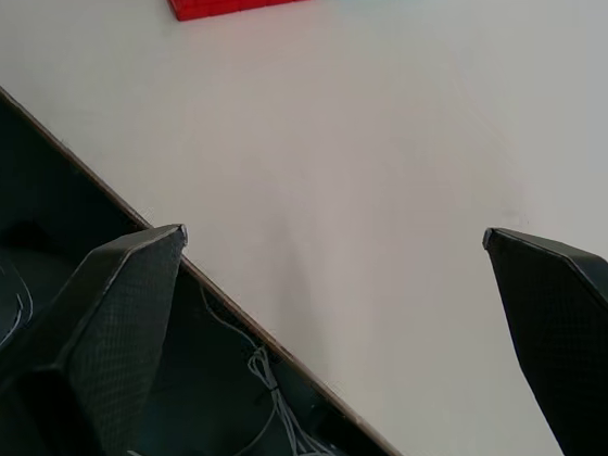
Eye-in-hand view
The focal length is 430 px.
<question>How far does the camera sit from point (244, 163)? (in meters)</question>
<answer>Approximately 0.183 m.</answer>
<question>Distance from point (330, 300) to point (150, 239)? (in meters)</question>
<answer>The distance is about 0.105 m.</answer>
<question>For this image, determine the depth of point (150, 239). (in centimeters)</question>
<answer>8.1 cm.</answer>
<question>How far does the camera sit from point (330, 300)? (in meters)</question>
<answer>Its depth is about 0.174 m.</answer>
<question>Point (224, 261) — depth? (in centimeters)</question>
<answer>About 16.6 cm.</answer>
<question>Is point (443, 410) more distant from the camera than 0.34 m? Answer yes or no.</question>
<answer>no</answer>
